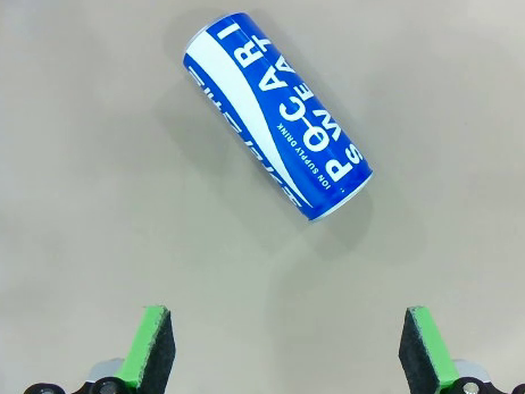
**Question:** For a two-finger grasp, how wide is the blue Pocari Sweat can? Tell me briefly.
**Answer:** Side to side, the width of the blue Pocari Sweat can is about 5.1 cm.

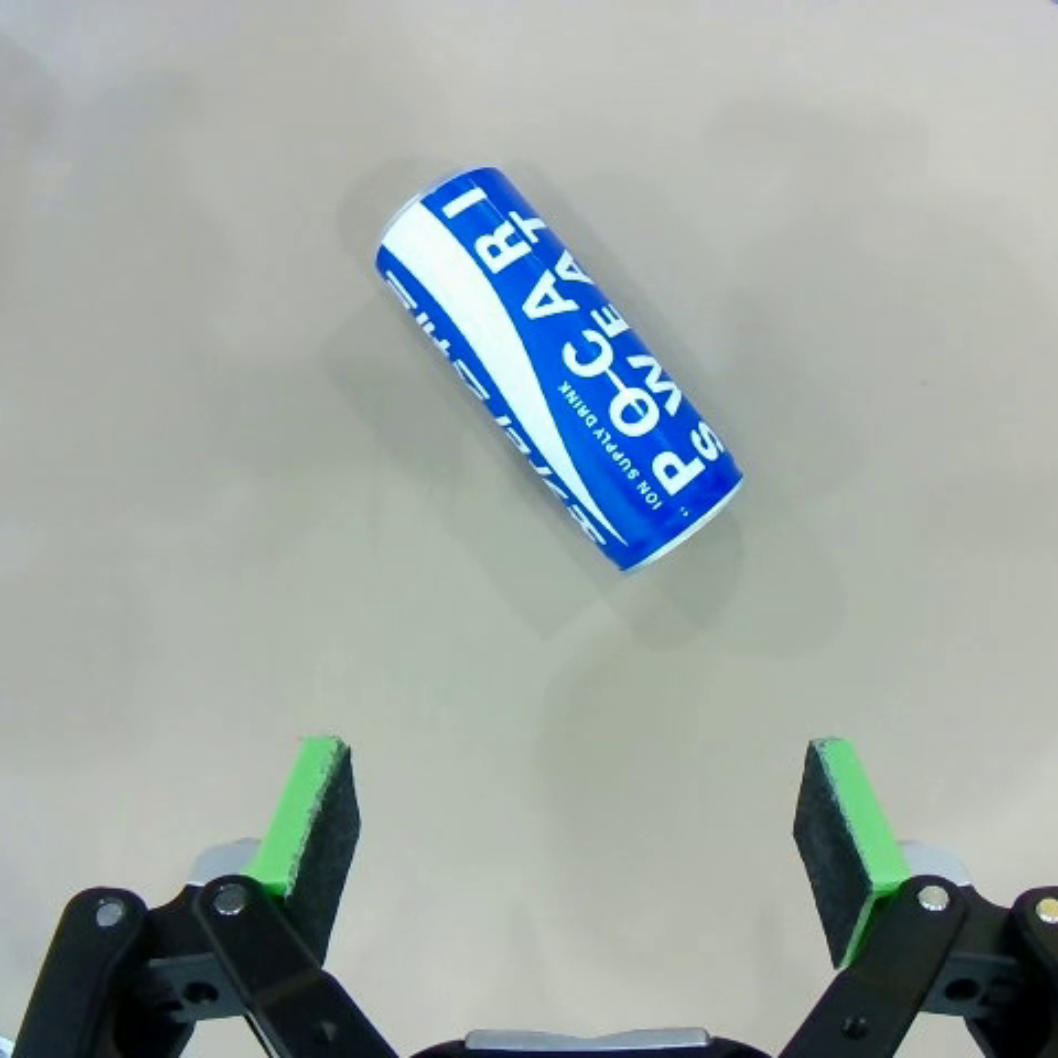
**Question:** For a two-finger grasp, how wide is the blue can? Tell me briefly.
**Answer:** Side to side, the width of the blue can is about 5.1 cm.

